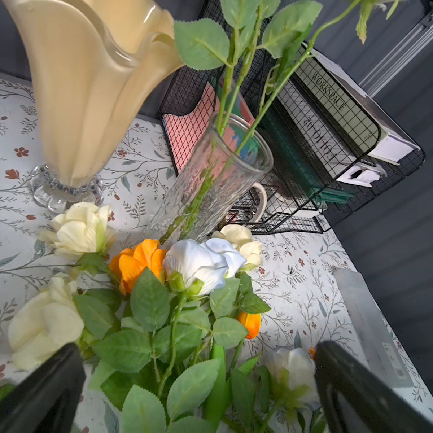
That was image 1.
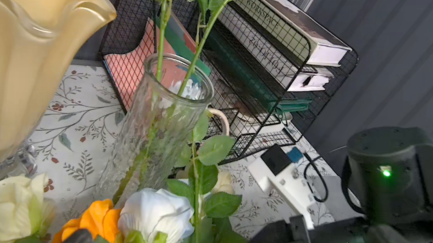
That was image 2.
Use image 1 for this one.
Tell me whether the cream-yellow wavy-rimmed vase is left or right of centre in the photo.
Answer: left
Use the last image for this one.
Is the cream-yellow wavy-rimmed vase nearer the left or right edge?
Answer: left
